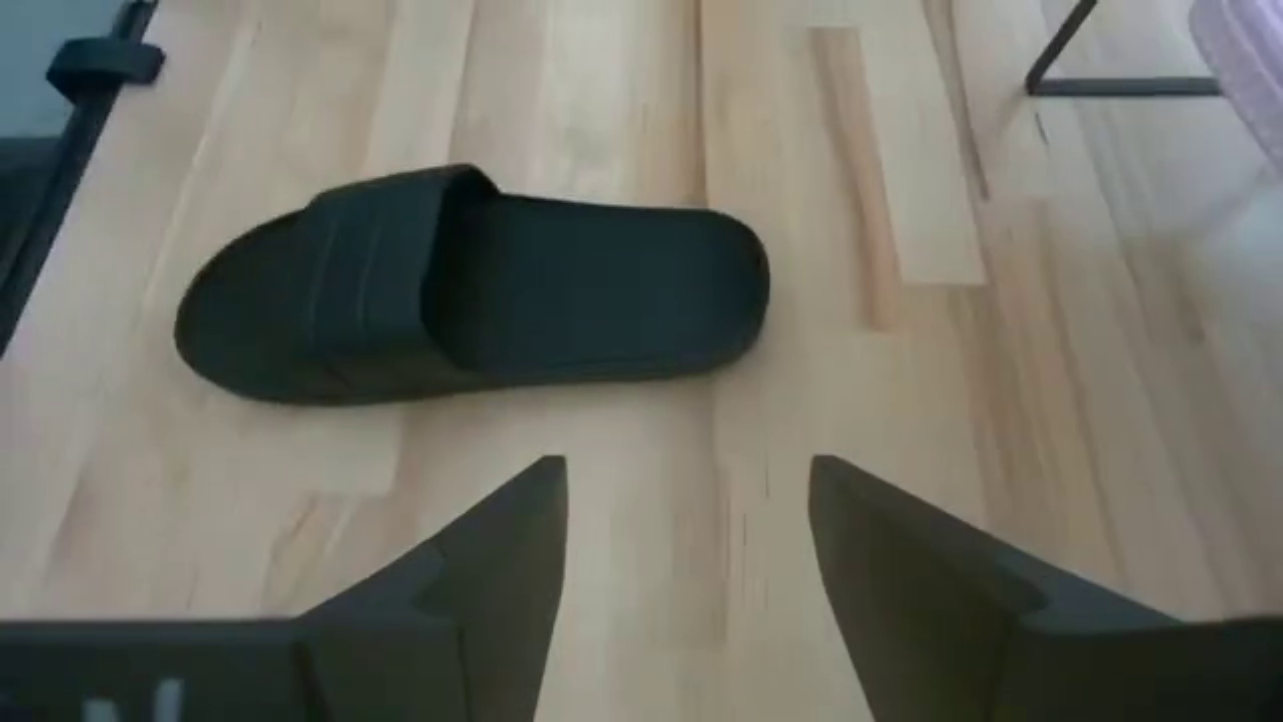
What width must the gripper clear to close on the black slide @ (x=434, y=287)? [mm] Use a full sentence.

The black slide @ (x=434, y=287) is roughly 94mm across.

